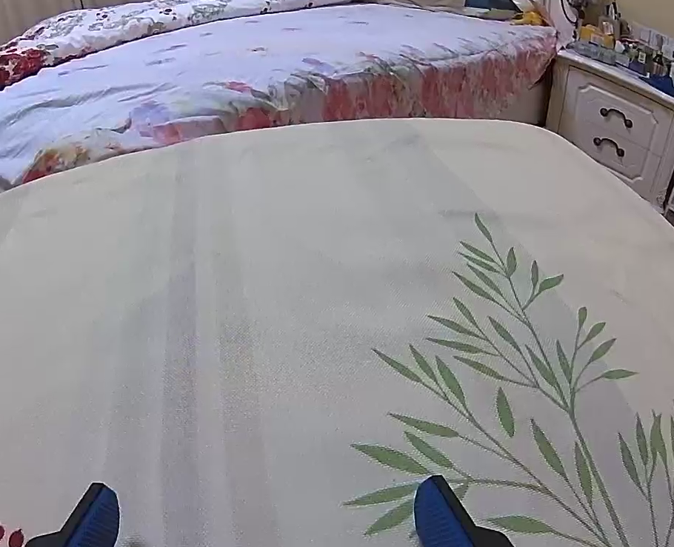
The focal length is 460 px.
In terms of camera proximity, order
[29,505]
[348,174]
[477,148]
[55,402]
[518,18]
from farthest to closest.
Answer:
[518,18] > [477,148] > [348,174] > [55,402] > [29,505]

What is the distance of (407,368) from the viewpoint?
0.514 ft

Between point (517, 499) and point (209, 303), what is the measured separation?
137mm

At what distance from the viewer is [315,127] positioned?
1.078 ft

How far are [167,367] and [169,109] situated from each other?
1.194ft

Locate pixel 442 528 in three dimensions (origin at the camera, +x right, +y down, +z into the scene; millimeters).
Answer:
(27, 57, 92)

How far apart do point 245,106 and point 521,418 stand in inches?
17.38

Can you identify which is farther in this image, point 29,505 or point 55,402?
point 55,402

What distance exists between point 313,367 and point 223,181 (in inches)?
5.97

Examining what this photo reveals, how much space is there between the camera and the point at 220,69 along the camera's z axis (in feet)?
1.86

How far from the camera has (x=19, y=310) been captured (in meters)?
0.18

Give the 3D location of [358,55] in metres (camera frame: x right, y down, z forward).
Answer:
(0.046, -0.355, 0.677)

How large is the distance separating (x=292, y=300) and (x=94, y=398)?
0.281 feet

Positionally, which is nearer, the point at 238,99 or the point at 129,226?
the point at 129,226

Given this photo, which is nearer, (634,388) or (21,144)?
(634,388)

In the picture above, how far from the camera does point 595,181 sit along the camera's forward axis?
29.2cm

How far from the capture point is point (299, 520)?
11.2 cm

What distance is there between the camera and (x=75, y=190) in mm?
269

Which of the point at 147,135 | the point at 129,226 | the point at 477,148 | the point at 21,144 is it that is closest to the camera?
the point at 129,226

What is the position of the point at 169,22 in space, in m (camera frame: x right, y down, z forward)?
(-0.417, -0.723, 1.066)

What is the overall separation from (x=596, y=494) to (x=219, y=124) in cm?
45.5

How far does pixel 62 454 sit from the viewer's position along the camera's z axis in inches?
4.80

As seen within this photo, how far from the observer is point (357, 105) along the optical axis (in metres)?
0.64
